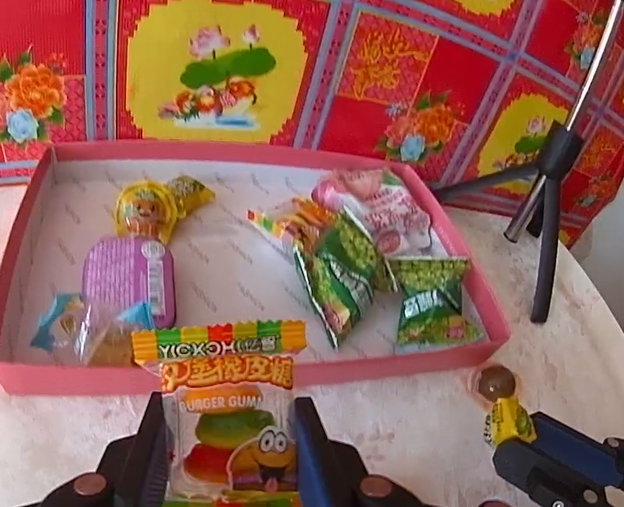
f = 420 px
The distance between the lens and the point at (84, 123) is 236 millimetres.
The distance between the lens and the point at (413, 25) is 251 millimetres.
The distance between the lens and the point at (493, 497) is 186 millimetres.
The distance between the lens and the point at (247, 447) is 97 millimetres.
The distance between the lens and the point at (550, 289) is 301 millimetres.
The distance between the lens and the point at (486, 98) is 309 millimetres.
